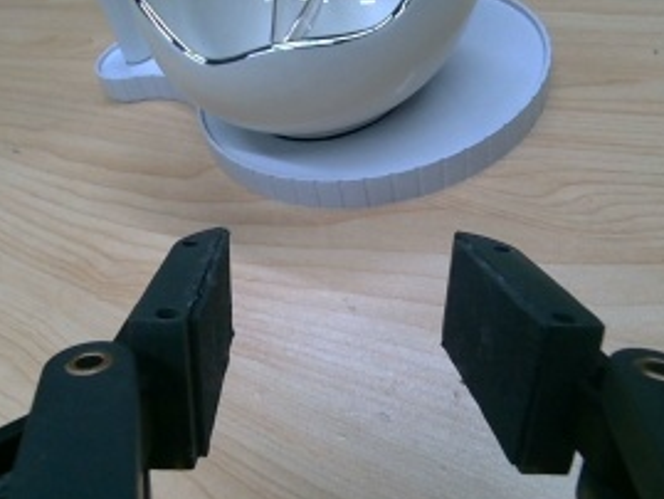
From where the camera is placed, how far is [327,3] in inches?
9.95

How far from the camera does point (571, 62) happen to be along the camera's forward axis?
0.258 m

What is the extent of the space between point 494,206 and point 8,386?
0.197 metres

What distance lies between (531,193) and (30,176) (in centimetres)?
25.3

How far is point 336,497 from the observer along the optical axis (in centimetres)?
15.0

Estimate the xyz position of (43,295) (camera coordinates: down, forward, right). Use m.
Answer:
(0.020, 0.222, -0.124)

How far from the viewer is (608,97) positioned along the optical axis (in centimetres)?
23.7

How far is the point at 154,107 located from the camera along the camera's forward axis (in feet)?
0.997

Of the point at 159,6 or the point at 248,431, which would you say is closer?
the point at 248,431

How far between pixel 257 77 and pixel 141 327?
128mm

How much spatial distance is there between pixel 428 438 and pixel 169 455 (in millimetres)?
98

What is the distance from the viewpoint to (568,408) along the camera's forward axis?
7.9 cm

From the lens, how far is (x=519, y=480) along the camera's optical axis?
146 mm

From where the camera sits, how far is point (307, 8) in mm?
252

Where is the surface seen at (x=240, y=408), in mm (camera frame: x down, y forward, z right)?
(52, 172, -30)

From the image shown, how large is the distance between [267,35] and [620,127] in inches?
6.23

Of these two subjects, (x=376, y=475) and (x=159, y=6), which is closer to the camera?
(x=376, y=475)

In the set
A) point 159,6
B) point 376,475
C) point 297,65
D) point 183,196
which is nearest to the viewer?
point 376,475

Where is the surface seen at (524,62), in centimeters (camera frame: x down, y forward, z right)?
(-8.2, 24.2, 8.4)

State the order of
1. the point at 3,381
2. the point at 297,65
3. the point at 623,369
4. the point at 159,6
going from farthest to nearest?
the point at 159,6
the point at 3,381
the point at 297,65
the point at 623,369

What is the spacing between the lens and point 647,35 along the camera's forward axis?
0.261 meters

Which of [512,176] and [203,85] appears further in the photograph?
[512,176]

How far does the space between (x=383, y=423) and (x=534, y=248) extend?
0.083 m
